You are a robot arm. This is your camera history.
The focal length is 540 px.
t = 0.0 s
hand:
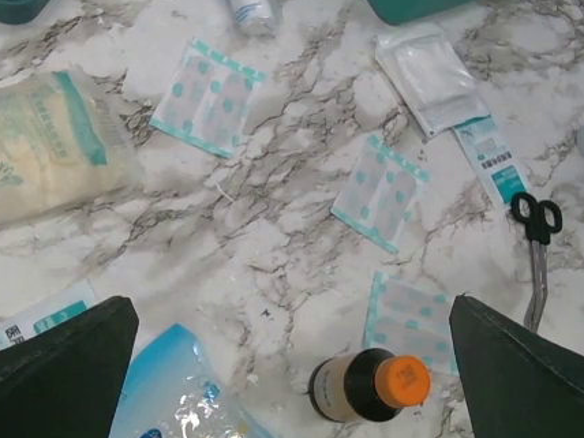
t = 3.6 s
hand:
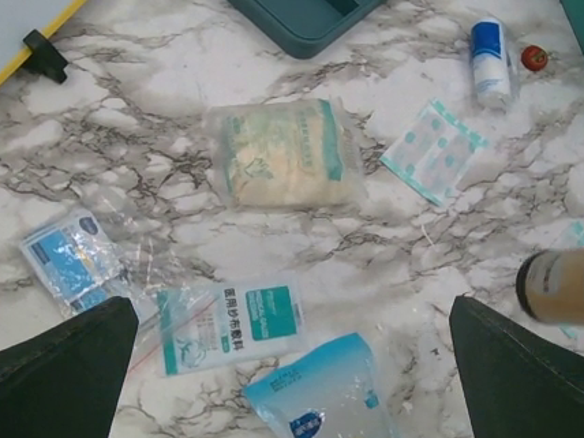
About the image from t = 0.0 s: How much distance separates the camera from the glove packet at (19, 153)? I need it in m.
Roughly 0.345 m.
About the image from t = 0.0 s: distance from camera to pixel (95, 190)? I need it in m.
I'd estimate 0.363 m.
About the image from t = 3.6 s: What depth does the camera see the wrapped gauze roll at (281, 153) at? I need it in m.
Looks like 0.414 m.
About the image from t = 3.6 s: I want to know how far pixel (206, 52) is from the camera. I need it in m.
Its depth is about 0.462 m.
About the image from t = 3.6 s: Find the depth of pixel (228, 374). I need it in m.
Looks like 0.366 m.
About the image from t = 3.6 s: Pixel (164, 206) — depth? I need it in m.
About 0.403 m.
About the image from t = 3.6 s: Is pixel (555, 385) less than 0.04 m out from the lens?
No.
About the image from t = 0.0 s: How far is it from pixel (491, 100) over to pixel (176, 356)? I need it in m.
About 0.406 m.
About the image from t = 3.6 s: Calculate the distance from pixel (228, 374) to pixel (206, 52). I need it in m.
My estimate is 0.267 m.
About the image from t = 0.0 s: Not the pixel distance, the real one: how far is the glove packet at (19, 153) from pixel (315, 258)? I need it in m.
Estimated: 0.215 m.
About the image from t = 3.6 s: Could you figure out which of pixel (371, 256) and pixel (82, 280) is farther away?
Pixel (371, 256) is further away.
